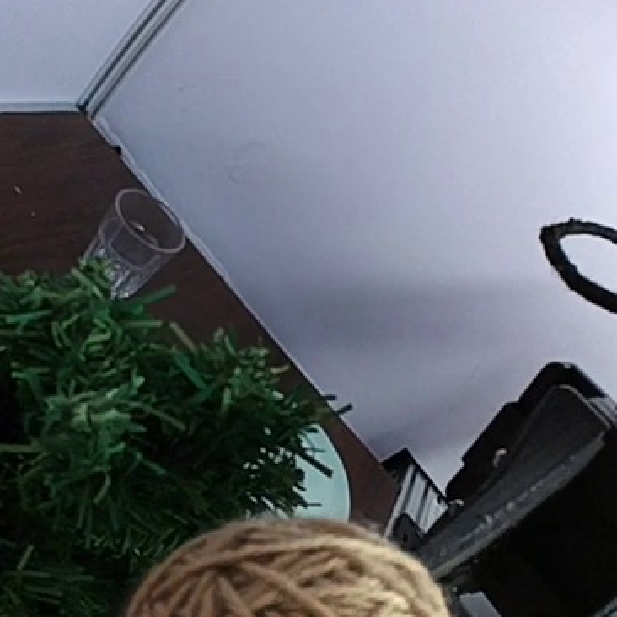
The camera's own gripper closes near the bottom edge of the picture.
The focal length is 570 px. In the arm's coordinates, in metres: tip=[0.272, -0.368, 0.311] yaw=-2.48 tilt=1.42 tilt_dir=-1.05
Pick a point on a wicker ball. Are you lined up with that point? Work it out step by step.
Wicker ball: at (268, 614)
Going straight down, the gripper lands: below the image
Offset right in the image: about -0.024 m
Offset up in the image: about -0.015 m (measured in the arm's xy plane; from this camera angle, the point appears above the landing spot)
Image right, in the arm's axes = (cos(yaw), sin(yaw)) = (cos(-2.48), sin(-2.48)) = (-0.789, -0.614)
Image up, in the arm's axes = (-sin(yaw), cos(yaw)) = (0.614, -0.789)
Move = offset right * image right + offset up * image up = -0.024 * (-0.789, -0.614) + (-0.015) * (0.614, -0.789) = (0.010, 0.027) m
Goal = tip + move = (0.272, -0.368) + (0.010, 0.027) = (0.282, -0.341) m
Distance to move = sqrt(0.010^2 + 0.027^2) = 0.029 m
Lined up (within 0.02 m)? 0.029 >= 0.02, so no
